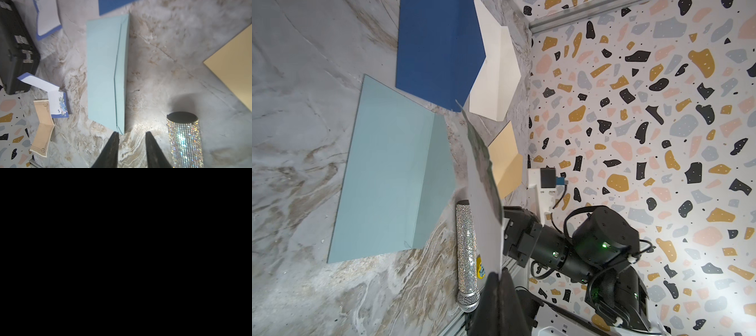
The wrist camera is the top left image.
How much lateral travel brings the tool tip in line with the tan envelope at (240, 67)? Round it. Don't use digits. Right five inches.
The tan envelope at (240, 67): how far in front of the fingers, along the direction the hand points? Round it. Don't use digits. Two inches.
What is the up/down distance the TCP must travel in the tool frame to align with the tan envelope at (240, 67)? Round it. Don't use digits. Up two inches.
